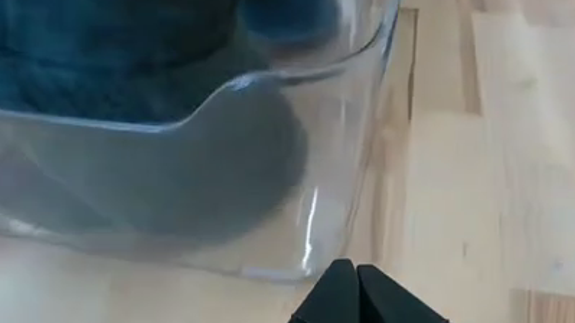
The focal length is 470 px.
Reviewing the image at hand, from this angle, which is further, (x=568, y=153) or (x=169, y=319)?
(x=568, y=153)

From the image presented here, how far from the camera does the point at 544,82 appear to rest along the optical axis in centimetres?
30.4

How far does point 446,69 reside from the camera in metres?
0.323

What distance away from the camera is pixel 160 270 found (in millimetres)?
209

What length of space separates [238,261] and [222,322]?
1.20 inches

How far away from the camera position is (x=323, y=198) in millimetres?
235

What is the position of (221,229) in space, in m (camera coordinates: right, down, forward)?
(-0.031, 0.032, 0.219)

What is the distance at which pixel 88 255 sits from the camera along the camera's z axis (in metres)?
0.219

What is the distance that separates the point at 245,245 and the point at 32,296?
93mm

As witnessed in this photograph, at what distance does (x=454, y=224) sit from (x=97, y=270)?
6.58 inches

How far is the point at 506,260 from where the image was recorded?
0.200m

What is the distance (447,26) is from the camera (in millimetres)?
370

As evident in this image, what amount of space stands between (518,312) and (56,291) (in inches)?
7.70

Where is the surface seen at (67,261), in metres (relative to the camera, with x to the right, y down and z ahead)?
(-0.101, 0.046, 0.216)

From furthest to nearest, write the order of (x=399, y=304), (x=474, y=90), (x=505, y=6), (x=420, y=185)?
(x=505, y=6) > (x=474, y=90) > (x=420, y=185) > (x=399, y=304)

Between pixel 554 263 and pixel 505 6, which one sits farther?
pixel 505 6

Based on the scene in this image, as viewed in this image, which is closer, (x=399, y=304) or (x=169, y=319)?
(x=399, y=304)

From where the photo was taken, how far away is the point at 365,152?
0.857ft

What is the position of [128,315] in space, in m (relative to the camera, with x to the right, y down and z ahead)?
(-0.066, 0.064, 0.193)

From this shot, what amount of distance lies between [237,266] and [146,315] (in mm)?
43

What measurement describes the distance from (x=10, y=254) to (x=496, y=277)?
222mm

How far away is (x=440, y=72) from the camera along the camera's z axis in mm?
322

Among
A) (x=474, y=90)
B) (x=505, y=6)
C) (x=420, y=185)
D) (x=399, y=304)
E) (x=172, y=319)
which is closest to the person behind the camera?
(x=399, y=304)
